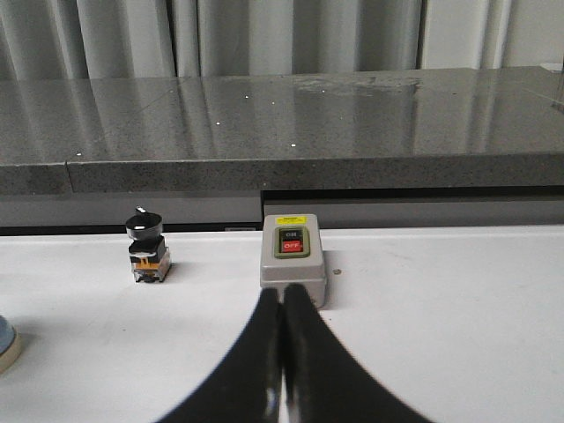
Question: Looking at this photo, what's the depth of the point at (182, 149)?
[A] 535 millimeters
[B] 805 millimeters
[C] 356 millimeters
Answer: A

Question: Looking at this photo, what's the depth of the point at (128, 156)?
[A] 945 millimeters
[B] 516 millimeters
[C] 1729 millimeters
[D] 282 millimeters
Answer: B

Question: Looking at this photo, what's the depth of the point at (276, 395)?
[A] 68 millimeters
[B] 37 millimeters
Answer: A

Question: Looking at this photo, what's the depth of the point at (133, 274)?
[A] 856 millimeters
[B] 461 millimeters
[C] 1587 millimeters
Answer: B

Question: Looking at this photo, what's the depth of the point at (236, 358)?
[A] 170 millimeters
[B] 79 millimeters
Answer: B

Question: Looking at this photo, what's the depth of the point at (561, 235)?
[A] 271 millimeters
[B] 146 millimeters
[C] 936 millimeters
[D] 504 millimeters
Answer: D

